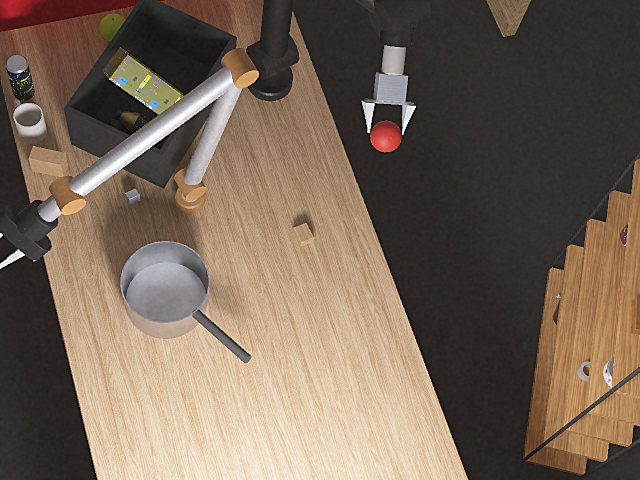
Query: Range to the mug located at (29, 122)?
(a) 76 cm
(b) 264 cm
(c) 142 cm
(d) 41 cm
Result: (b)
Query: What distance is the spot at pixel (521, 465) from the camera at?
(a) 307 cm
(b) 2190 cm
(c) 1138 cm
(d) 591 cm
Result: (a)
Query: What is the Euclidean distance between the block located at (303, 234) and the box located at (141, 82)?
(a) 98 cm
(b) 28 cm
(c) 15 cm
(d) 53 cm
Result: (d)
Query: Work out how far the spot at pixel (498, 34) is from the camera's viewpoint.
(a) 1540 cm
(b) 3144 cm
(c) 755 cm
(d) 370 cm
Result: (d)
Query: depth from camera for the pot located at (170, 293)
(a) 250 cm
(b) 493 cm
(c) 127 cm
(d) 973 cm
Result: (a)
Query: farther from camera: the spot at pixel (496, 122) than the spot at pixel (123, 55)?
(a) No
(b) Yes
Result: (b)
